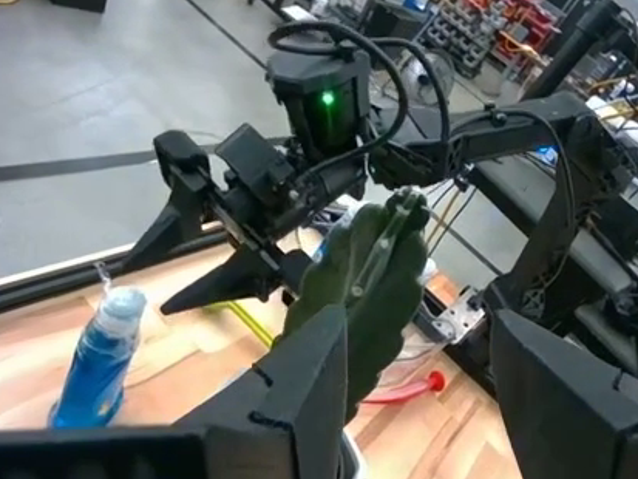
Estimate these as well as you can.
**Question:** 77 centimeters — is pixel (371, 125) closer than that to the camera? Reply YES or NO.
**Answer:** YES.

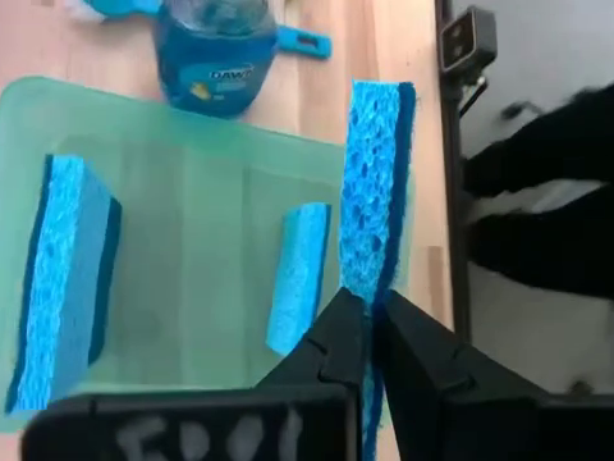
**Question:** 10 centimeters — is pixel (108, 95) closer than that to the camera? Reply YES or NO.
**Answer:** NO.

